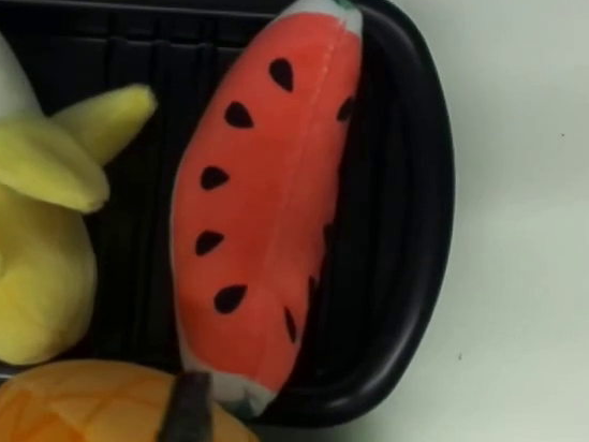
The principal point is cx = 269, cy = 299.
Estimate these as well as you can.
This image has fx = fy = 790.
Measured from the camera, what are the coordinates of the watermelon toy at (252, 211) along x right, y down, z forward? Please use cm.
(-0.5, -2.7, 24.9)

